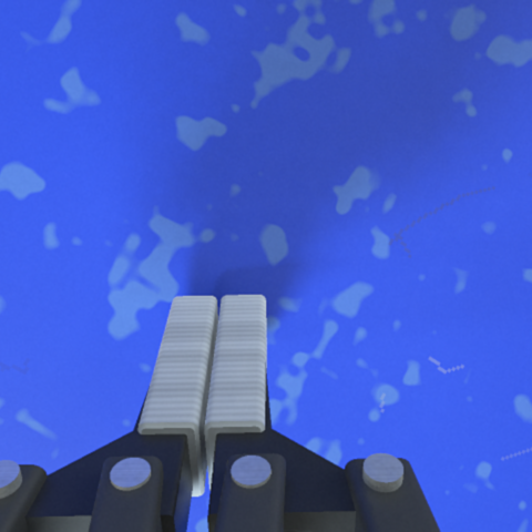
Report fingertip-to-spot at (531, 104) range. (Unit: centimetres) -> 8.0 cm
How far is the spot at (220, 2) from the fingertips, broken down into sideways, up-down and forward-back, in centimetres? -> left 0.0 cm, up 5.2 cm, forward 3.2 cm
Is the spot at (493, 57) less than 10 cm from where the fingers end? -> yes
